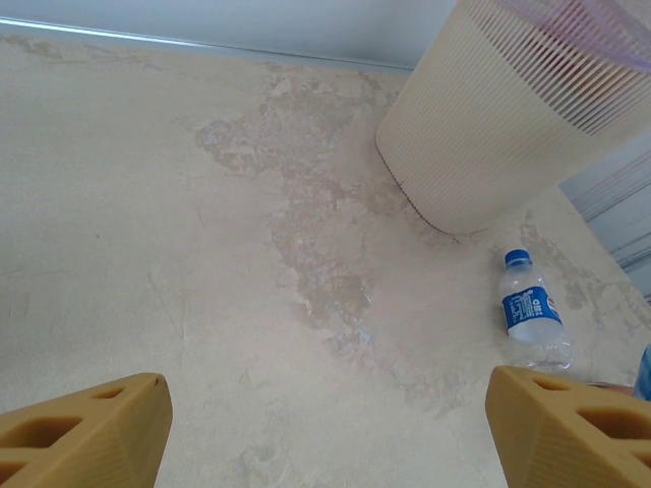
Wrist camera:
[INFO] lens-to-point (383, 231) distance (cm): 47.4
[INFO] estimated depth of point (229, 411) (cm): 29.8
[INFO] point (16, 315) camera distance (cm): 27.1
[INFO] closest between point (55, 329) and point (263, 184): point (55, 329)
[INFO] depth at point (230, 108) (cm): 47.3
[INFO] point (158, 32) camera distance (cm): 49.4
